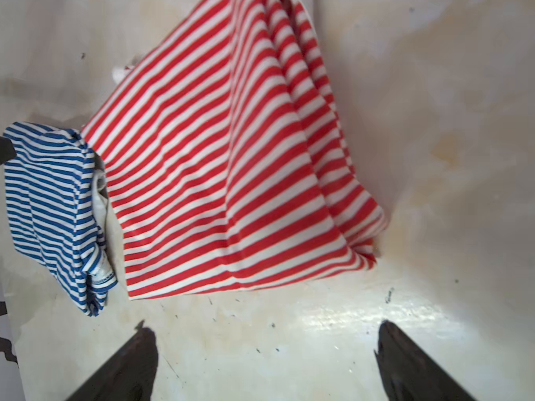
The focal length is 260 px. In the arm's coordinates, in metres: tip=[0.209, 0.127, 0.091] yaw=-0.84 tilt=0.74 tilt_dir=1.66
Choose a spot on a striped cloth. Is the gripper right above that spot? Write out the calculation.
Striped cloth: at (244, 205)
Where the gripper would land: (336, 277)
Offset right in the image ~ -0.034 m
Offset up in the image ~ 0.041 m
Image right, in the arm's axes = (cos(yaw), sin(yaw)) = (cos(-0.84), sin(-0.84)) = (0.667, -0.745)
Image up, in the arm's axes = (-sin(yaw), cos(yaw)) = (0.745, 0.667)
Move = offset right * image right + offset up * image up = -0.034 * (0.667, -0.745) + 0.041 * (0.745, 0.667) = (0.008, 0.053) m
New position = tip + move = (0.209, 0.127) + (0.008, 0.053) = (0.217, 0.180) m
Distance to move = sqrt(0.008**2 + 0.053**2) = 0.054 m
Lined up (within 0.02 m)? 0.054 >= 0.02, so no
